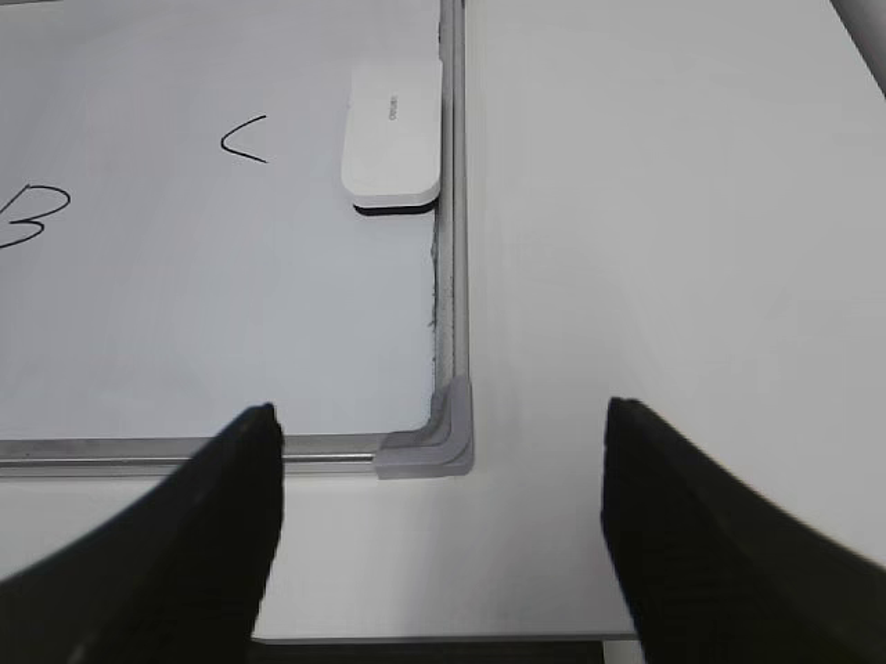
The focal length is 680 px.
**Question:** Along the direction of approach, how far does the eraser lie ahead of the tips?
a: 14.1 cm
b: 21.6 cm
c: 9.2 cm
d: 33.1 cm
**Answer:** d: 33.1 cm

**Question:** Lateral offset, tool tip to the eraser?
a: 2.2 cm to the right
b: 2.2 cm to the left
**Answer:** b: 2.2 cm to the left

